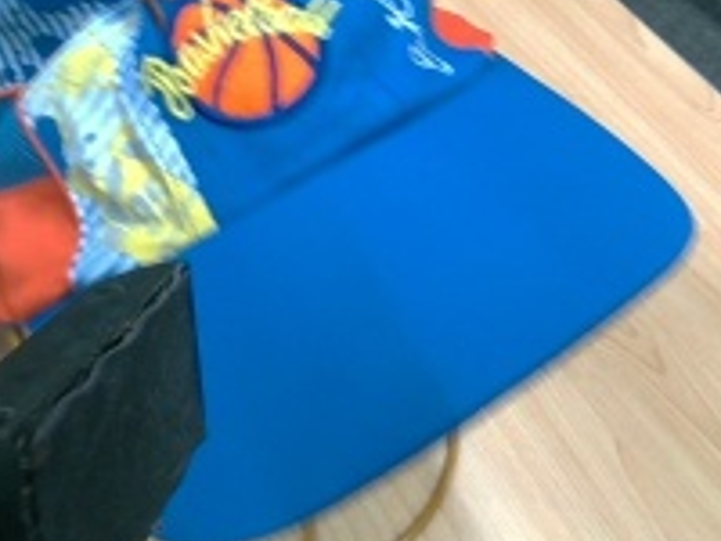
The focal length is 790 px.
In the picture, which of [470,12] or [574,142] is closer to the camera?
[574,142]

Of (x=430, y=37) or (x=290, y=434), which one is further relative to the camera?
(x=430, y=37)

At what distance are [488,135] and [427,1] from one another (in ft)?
0.167

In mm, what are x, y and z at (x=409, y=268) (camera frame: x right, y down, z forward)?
(9, 0, 147)

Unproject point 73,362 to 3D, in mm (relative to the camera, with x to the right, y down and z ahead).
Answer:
(-26, 8, 75)

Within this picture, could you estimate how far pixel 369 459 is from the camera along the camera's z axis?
128mm

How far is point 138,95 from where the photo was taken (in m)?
0.179

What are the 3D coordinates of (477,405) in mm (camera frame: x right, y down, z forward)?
(19, 22, 125)

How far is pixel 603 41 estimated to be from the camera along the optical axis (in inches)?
21.92

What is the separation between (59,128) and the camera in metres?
0.195

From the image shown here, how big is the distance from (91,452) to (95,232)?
129 millimetres

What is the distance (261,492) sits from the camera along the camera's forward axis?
136 millimetres

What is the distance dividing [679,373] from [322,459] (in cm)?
34.2

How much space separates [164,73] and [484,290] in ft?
0.281

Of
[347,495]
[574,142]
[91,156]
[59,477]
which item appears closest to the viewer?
[59,477]

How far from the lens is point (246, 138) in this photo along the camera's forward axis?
0.171 meters

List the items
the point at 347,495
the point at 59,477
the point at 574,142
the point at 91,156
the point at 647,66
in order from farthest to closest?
the point at 647,66 > the point at 91,156 > the point at 574,142 > the point at 347,495 > the point at 59,477

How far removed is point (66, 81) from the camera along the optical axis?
0.194 metres

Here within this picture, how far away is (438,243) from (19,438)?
0.317 feet

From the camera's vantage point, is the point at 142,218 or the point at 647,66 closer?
the point at 142,218

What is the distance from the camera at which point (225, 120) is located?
171mm

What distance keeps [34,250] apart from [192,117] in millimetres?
67

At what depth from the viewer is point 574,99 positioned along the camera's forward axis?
525mm
